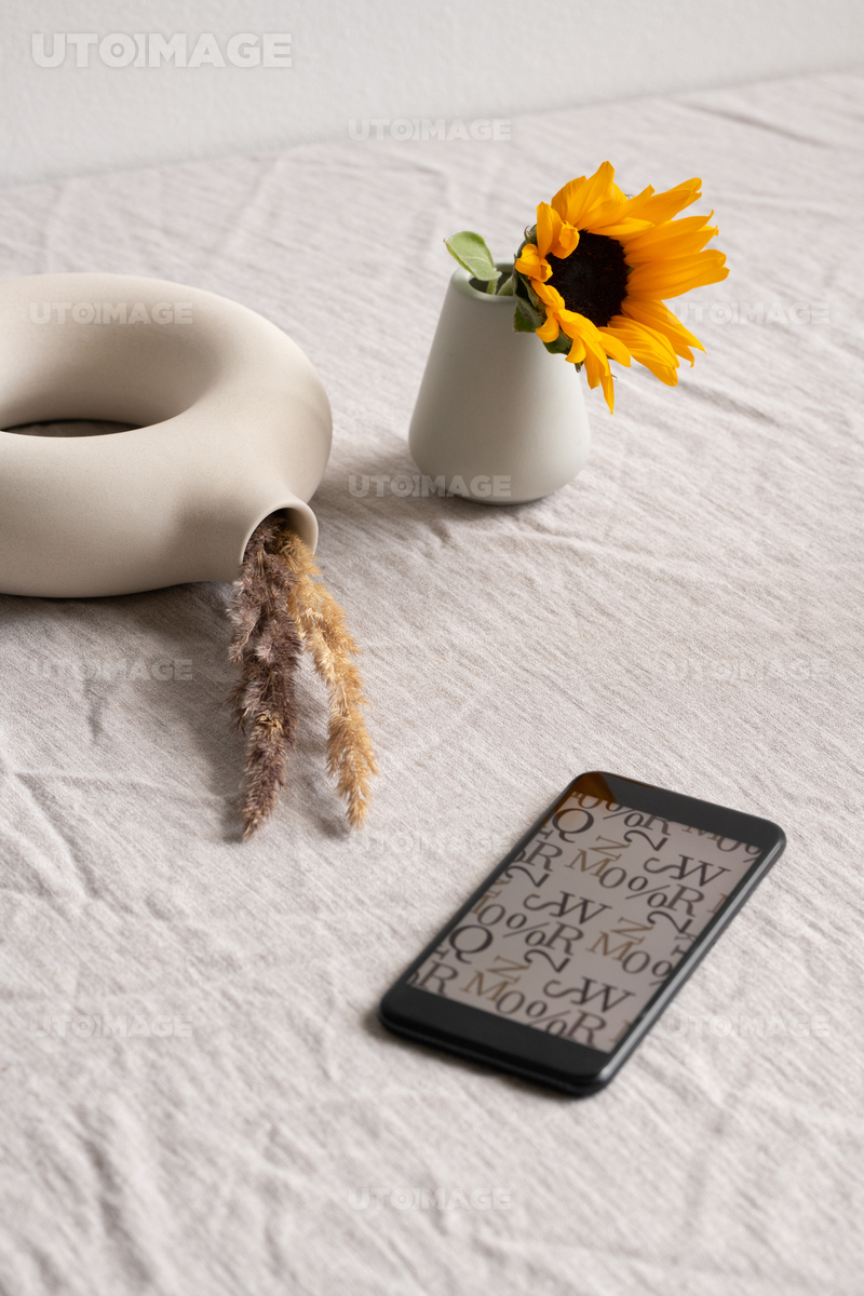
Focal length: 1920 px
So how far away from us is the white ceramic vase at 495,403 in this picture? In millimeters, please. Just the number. 787
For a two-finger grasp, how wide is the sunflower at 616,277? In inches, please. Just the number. 3
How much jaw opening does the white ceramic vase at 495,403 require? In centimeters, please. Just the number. 7
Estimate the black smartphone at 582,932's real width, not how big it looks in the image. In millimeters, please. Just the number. 72
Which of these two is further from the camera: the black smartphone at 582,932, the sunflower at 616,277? sunflower
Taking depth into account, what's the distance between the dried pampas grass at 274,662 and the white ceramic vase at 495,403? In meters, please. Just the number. 0.16
